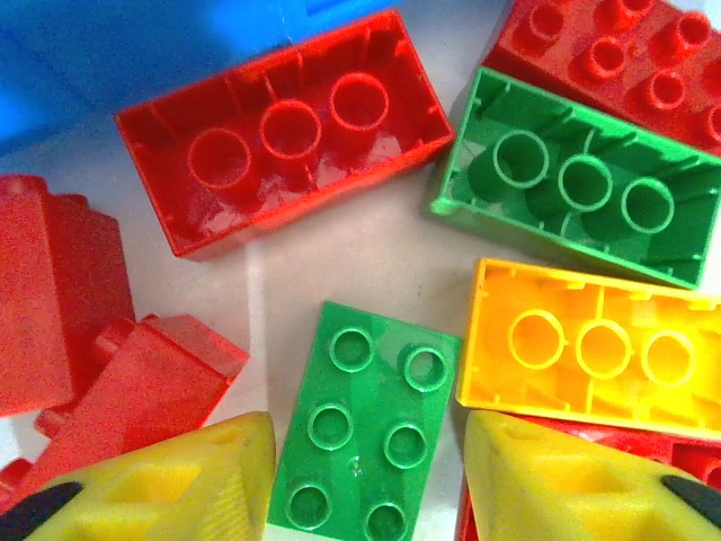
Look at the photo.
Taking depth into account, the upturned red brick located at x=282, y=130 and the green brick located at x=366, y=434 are 3 in apart.
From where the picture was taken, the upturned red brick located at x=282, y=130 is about 4 in away.
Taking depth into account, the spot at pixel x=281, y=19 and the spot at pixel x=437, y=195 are 2 in apart.
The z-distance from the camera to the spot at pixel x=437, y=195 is 4 in.
